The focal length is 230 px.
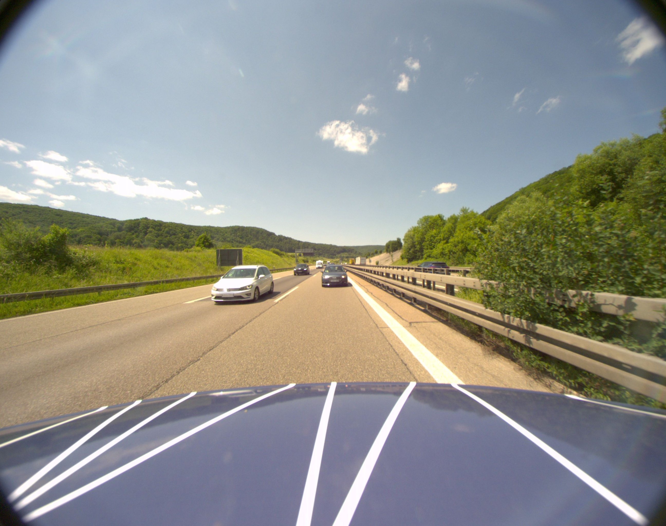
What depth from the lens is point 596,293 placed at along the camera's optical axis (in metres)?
2.52

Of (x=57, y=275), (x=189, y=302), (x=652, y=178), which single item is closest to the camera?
(x=189, y=302)

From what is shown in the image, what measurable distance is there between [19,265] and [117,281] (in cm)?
434

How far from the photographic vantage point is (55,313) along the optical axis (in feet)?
30.6

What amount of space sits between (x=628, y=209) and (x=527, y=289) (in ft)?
105

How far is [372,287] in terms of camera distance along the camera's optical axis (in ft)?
47.7

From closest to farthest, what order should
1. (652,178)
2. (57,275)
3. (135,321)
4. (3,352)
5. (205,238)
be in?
(3,352) < (135,321) < (57,275) < (652,178) < (205,238)

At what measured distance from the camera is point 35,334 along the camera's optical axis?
643cm

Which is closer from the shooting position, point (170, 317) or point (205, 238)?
point (170, 317)

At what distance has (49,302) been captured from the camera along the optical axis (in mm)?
9708

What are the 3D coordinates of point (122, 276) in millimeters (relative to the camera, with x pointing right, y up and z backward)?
(-15769, -796, -17449)

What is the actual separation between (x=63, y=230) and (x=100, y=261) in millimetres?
3422

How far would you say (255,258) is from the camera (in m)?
53.2

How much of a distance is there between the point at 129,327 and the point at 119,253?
18.7 m

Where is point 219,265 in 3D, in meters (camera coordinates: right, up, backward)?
(-15.79, 0.04, -32.11)

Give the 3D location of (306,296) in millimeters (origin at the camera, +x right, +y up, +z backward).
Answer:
(-1446, -1565, -11979)

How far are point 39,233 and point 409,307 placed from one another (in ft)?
68.9

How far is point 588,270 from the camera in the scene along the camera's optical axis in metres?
2.52

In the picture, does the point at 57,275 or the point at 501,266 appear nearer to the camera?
the point at 501,266

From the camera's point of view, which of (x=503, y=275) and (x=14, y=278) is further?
(x=14, y=278)

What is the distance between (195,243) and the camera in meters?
59.0

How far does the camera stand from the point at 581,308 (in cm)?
243

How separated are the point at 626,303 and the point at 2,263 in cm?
2179
